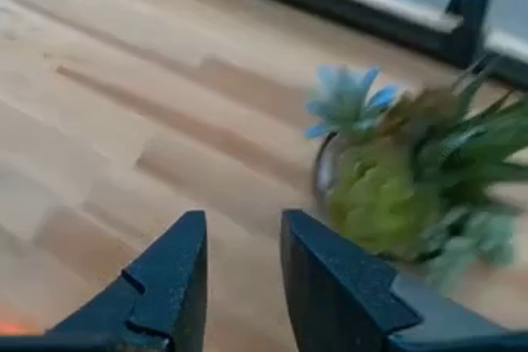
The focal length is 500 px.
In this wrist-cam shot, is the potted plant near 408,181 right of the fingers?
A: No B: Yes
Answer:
B: Yes
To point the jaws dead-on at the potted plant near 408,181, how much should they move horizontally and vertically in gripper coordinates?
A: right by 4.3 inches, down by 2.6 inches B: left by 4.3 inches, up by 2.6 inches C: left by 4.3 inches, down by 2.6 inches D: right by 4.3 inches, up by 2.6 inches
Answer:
A: right by 4.3 inches, down by 2.6 inches
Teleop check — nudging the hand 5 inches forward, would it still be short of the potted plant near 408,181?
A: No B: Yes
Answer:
B: Yes
